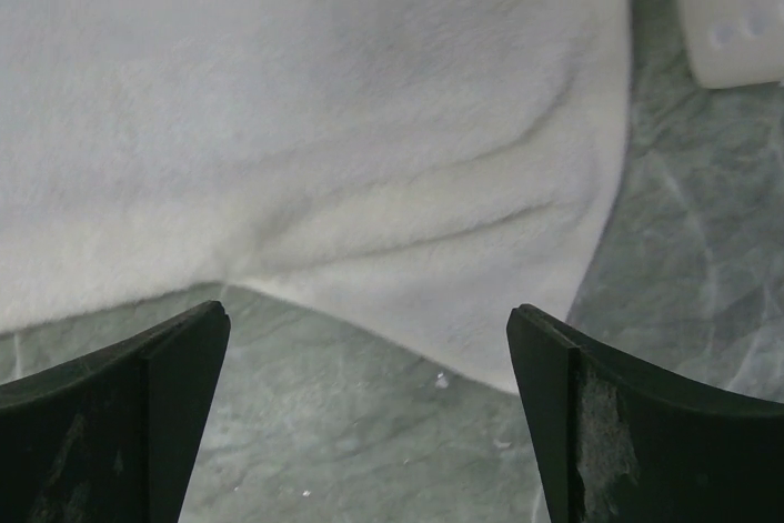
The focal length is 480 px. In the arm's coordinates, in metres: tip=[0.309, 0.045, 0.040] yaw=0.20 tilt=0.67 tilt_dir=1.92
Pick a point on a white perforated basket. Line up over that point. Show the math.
White perforated basket: pixel (763, 36)
Spot straight below the gripper: (381, 286)
Gap right in the image ≈ 0.099 m
Gap up in the image ≈ 0.078 m
Image right, in the arm's axes = (cos(yaw), sin(yaw)) = (cos(0.20), sin(0.20)) = (0.980, 0.199)
Image up, in the arm's axes = (-sin(yaw), cos(yaw)) = (-0.199, 0.980)
Move = gap right · image right + gap up · image up = 0.099 · (0.980, 0.199) + 0.078 · (-0.199, 0.980) = (0.081, 0.096) m
Target = tip + move = (0.309, 0.045) + (0.081, 0.096) = (0.390, 0.141) m
Length of the move = √(0.081² + 0.096²) = 0.126 m
Already lined up (within 0.02 m)? 0.126 ≥ 0.02, so no
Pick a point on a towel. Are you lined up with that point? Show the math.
Towel: pixel (339, 151)
Spot straight below the gripper: (381, 286)
Gap right in the image ≈ -0.015 m
Gap up in the image ≈ 0.050 m
Image right, in the arm's axes = (cos(yaw), sin(yaw)) = (cos(0.20), sin(0.20)) = (0.980, 0.199)
Image up, in the arm's axes = (-sin(yaw), cos(yaw)) = (-0.199, 0.980)
Move = gap right · image right + gap up · image up = -0.015 · (0.980, 0.199) + 0.050 · (-0.199, 0.980) = (-0.025, 0.046) m
Target = tip + move = (0.309, 0.045) + (-0.025, 0.046) = (0.284, 0.091) m
Length of the move = √((-0.025)² + 0.046²) = 0.052 m
Lined up (within 0.02 m)? 0.052 ≥ 0.02, so no
